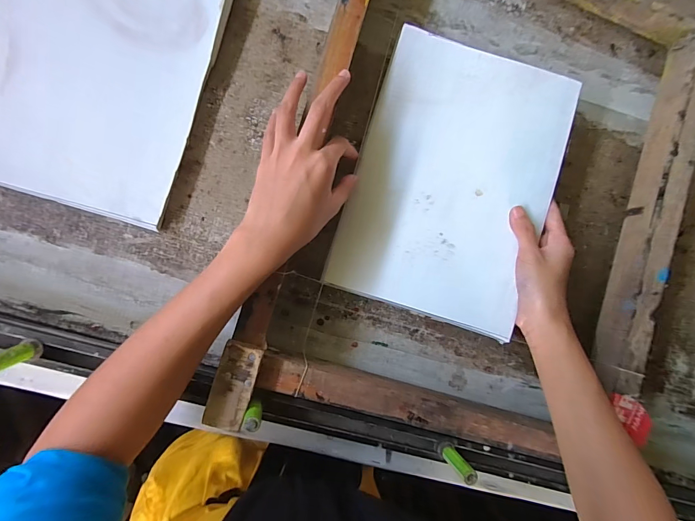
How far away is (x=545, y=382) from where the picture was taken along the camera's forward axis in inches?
13.57

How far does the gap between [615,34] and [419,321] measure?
0.406m

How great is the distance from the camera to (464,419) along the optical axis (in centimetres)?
34.4

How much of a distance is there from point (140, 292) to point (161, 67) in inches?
8.34

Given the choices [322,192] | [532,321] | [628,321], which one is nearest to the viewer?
[322,192]

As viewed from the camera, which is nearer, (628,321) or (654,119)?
(628,321)

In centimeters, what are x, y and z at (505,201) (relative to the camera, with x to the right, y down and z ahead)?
(15.8, -5.9, 36.7)

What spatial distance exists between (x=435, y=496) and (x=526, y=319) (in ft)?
3.160

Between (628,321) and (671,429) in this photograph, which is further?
(671,429)

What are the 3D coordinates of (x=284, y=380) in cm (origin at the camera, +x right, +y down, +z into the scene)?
(-5.5, 10.4, 31.3)

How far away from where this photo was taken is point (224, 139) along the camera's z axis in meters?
0.350

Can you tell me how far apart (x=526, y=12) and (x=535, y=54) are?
47 mm

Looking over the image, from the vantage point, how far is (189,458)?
0.402m

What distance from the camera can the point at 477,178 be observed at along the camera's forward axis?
1.220 ft

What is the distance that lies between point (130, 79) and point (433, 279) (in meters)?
0.345

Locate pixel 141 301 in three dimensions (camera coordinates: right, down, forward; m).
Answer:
(-0.196, 0.039, 0.338)

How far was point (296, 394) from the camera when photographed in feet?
1.032

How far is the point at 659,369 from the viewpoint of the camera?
17.31 inches

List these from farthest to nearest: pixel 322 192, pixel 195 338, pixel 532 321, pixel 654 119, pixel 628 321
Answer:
1. pixel 654 119
2. pixel 628 321
3. pixel 532 321
4. pixel 322 192
5. pixel 195 338

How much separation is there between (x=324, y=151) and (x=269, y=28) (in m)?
0.168

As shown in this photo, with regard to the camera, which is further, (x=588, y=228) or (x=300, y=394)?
(x=588, y=228)

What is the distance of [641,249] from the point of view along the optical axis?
385mm

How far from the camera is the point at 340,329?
37.2 cm
